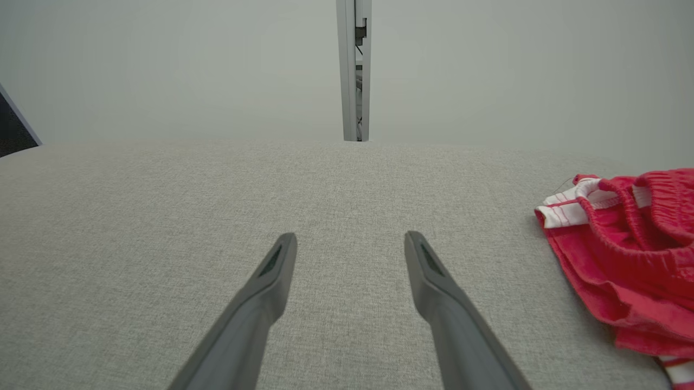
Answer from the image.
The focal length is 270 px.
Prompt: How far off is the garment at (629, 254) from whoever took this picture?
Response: 141 millimeters

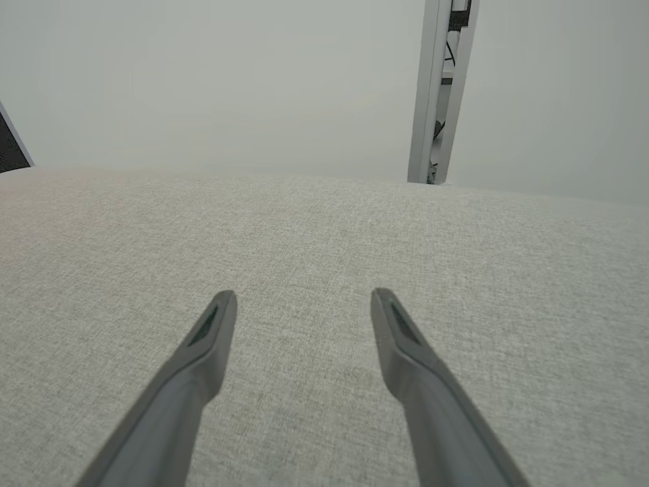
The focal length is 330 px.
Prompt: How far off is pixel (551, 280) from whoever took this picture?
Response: 189 millimeters

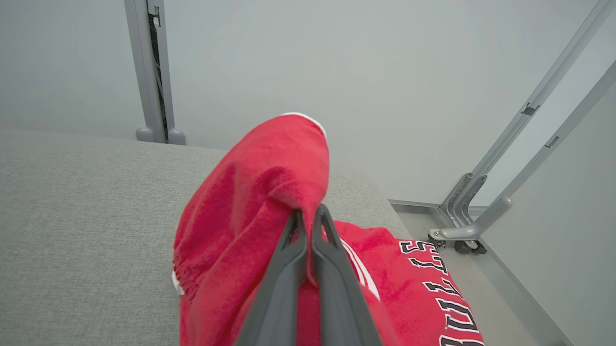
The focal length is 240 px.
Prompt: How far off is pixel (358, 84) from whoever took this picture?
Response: 541 millimeters

